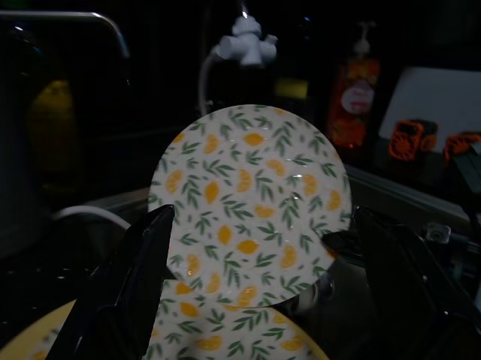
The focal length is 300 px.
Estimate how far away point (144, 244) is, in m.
0.078
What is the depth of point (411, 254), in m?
0.073
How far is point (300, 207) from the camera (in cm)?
26.8
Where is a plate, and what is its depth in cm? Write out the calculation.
Position in the image: (254, 180)
Edge pixels: (220, 109), (283, 300)
Apparent size = √((283 − 220)² + (300 − 109)²) = 201 px
Actual size ≈ 18.0 cm
Distance = focal length × actual size ÷ apparent size = 300 × 18.0 ÷ 201 = 26.9 cm
